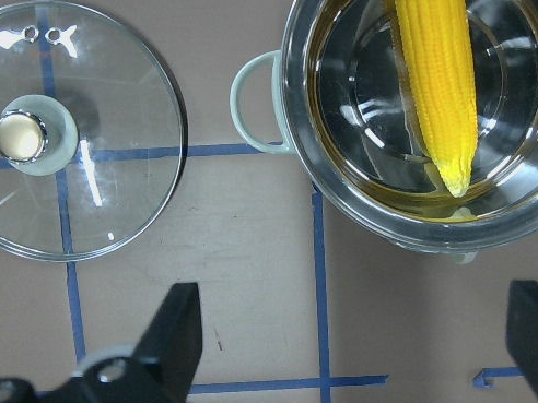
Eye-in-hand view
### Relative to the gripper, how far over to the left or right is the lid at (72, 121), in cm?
Left: 22.7 cm.

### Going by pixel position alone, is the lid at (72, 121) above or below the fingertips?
Above.

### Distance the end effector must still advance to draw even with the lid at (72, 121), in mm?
About 284 mm.

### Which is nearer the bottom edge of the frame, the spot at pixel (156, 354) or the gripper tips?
The spot at pixel (156, 354).

